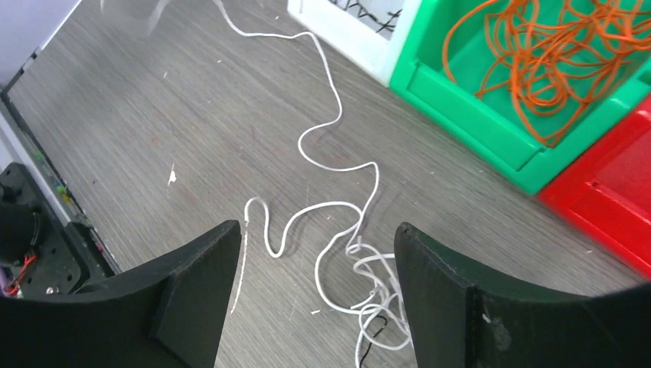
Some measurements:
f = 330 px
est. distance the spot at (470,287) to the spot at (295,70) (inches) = 10.7
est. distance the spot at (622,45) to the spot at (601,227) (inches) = 4.9
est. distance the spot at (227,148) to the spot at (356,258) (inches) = 6.2
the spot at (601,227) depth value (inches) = 6.9
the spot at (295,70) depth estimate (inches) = 12.1
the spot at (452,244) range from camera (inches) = 9.1
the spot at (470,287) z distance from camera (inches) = 3.0
